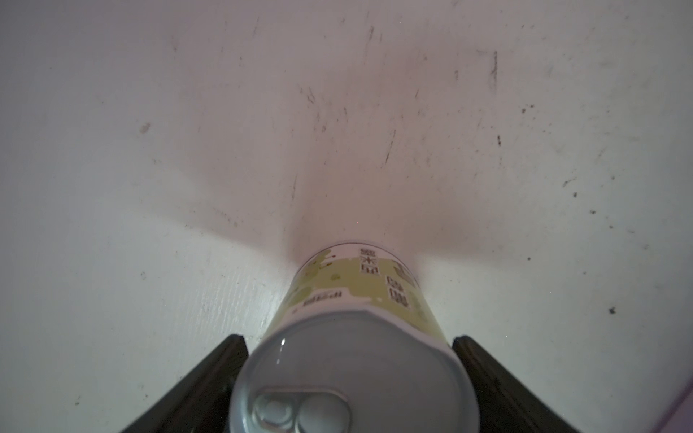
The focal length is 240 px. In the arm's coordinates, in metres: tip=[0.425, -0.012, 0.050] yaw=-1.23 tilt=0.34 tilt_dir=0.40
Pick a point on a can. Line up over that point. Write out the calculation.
Can: pixel (360, 292)
Where the gripper would land: (347, 350)
Gap right in the picture: about 0.004 m
Gap up in the picture: about 0.028 m
Picture right, in the arm's axes = (cos(yaw), sin(yaw)) = (cos(-1.23), sin(-1.23)) = (0.334, -0.942)
Picture up, in the arm's axes = (-sin(yaw), cos(yaw)) = (0.942, 0.334)
Move = gap right * picture right + gap up * picture up = 0.004 * (0.334, -0.942) + 0.028 * (0.942, 0.334) = (0.028, 0.006) m
New position = tip + move = (0.425, -0.012) + (0.028, 0.006) = (0.453, -0.006) m
Distance to move = sqrt(0.028^2 + 0.006^2) = 0.029 m
Lined up already (within 0.02 m)? 0.029 >= 0.02, so no
